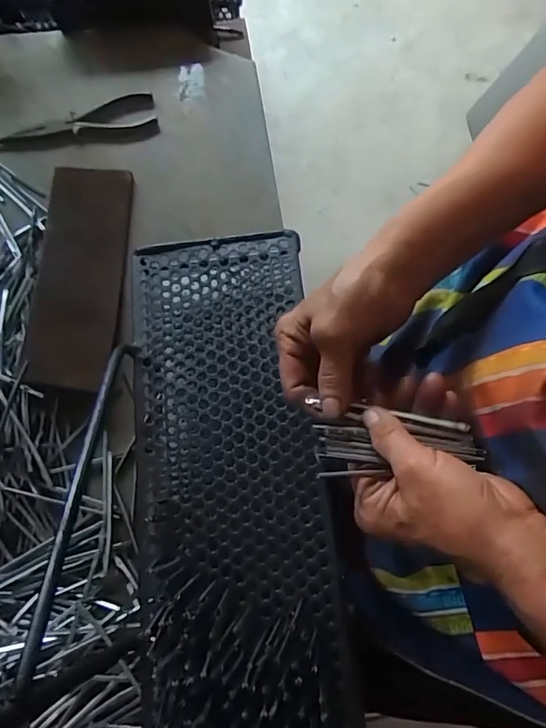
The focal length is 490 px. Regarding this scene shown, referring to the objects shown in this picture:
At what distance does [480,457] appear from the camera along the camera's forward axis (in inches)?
12.38

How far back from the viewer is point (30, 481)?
17.65 inches

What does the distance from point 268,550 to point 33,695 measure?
0.556 feet

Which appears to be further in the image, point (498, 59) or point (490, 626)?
point (498, 59)

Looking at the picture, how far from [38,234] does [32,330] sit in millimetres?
126

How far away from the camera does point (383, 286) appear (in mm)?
310

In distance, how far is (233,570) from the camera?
35.8cm

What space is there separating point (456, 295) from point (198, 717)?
1.211ft

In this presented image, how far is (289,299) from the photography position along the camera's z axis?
41.8cm

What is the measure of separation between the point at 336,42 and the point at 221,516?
132.3 cm

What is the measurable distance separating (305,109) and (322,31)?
266mm

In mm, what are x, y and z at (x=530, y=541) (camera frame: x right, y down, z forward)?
(131, 90, 250)

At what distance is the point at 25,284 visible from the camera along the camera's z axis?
504 mm

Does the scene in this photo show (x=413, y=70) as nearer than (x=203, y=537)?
No

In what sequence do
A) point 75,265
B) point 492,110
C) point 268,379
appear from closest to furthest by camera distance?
point 268,379 < point 75,265 < point 492,110

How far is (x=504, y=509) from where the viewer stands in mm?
258

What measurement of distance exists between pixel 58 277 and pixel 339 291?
0.323 m

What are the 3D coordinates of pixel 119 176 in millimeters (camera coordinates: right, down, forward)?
(-170, -207, 543)

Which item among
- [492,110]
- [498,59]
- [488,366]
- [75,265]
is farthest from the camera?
[498,59]

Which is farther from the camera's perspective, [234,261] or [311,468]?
[234,261]

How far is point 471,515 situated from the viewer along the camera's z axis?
0.829 feet

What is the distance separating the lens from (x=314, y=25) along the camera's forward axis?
1.291 meters

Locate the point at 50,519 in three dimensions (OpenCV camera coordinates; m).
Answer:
(-0.204, 0.142, 0.448)
